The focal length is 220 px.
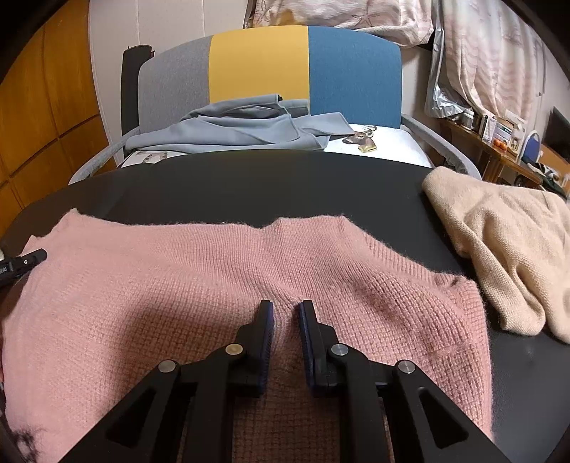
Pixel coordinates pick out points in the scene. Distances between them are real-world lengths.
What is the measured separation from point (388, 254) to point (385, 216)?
0.267 ft

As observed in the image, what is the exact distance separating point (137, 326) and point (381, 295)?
5.25 inches

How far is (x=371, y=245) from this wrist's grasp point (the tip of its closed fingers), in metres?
0.076

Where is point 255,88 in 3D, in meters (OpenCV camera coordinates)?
(-0.103, -0.580, 0.630)

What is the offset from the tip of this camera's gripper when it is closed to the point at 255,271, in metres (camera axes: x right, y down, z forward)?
(-0.018, -0.024, 0.004)

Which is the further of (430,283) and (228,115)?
(228,115)

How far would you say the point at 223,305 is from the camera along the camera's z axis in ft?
0.361

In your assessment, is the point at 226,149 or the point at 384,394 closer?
the point at 384,394

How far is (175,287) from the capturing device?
4.48 inches

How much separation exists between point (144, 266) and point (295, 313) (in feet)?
0.338

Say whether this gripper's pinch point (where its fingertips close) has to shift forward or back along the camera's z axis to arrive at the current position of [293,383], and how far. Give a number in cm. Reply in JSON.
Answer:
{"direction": "back", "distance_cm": 4.2}

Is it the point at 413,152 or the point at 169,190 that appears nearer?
the point at 169,190

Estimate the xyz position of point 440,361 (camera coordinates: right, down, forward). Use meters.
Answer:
(0.078, 0.056, 0.079)

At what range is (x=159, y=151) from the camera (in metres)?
0.576

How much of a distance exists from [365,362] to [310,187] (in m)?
0.208

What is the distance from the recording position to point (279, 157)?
29.5 centimetres

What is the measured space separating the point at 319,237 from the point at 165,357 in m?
0.119

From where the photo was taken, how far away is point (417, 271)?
13.5 cm

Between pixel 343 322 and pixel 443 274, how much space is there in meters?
0.093

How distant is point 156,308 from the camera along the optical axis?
10.2 centimetres

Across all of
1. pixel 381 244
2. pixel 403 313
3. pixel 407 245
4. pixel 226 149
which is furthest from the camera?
pixel 226 149

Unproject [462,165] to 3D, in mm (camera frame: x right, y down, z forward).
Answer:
(460, -217, 394)

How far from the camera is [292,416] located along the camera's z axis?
75 millimetres

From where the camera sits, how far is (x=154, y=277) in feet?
0.385

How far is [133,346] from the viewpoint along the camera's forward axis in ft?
0.283

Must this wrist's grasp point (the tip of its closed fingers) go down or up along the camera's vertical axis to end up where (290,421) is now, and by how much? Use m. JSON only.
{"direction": "down", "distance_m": 0.037}

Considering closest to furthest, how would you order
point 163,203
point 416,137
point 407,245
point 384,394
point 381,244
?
point 384,394 → point 381,244 → point 407,245 → point 163,203 → point 416,137
